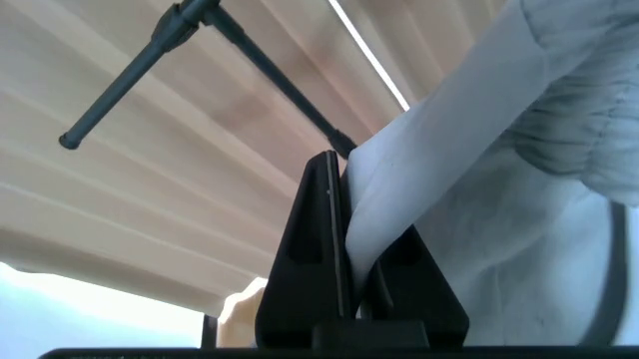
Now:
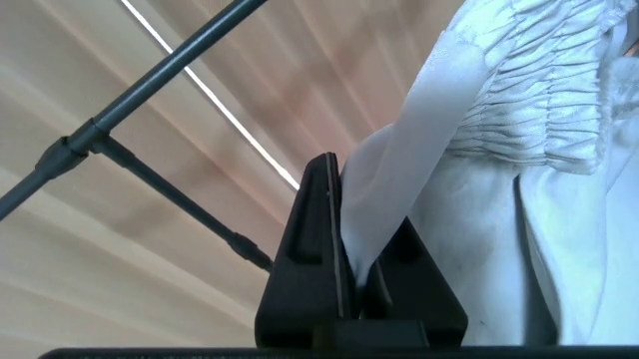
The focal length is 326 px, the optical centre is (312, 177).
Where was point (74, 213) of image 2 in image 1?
[178, 100]
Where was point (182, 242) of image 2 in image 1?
[272, 140]
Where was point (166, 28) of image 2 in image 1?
out of view
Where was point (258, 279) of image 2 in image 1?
hidden
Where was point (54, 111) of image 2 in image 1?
out of view
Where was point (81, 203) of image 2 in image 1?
[184, 91]
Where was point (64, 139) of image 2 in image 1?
[176, 6]
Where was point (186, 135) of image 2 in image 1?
[283, 23]
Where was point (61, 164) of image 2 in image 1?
[175, 34]
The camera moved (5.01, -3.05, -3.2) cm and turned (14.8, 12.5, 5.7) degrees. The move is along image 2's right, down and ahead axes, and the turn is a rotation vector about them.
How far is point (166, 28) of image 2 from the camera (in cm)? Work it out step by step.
In image 1: out of view, so can't triangulate
Estimated depth ≈ 55.9 cm
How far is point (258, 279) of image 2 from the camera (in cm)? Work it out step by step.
In image 1: hidden, so can't triangulate
Estimated depth ≈ 101.5 cm
